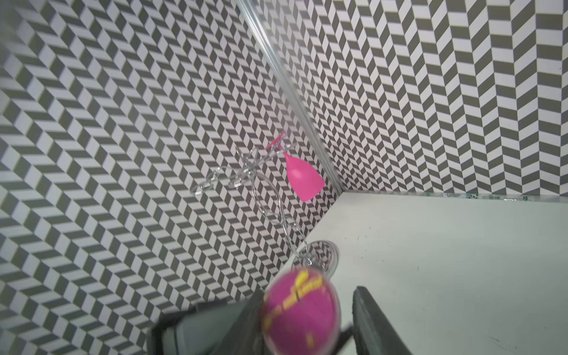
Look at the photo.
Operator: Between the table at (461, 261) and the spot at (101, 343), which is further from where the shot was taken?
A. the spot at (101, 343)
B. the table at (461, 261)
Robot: A
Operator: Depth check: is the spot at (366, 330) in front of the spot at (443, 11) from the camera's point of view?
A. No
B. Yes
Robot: B
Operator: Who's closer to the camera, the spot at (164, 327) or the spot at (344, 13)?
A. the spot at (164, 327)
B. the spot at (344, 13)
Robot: A
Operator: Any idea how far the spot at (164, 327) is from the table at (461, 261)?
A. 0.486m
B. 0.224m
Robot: A
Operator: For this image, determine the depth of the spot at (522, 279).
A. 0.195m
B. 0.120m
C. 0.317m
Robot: C
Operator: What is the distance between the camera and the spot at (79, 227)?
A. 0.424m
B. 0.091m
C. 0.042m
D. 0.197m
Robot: A
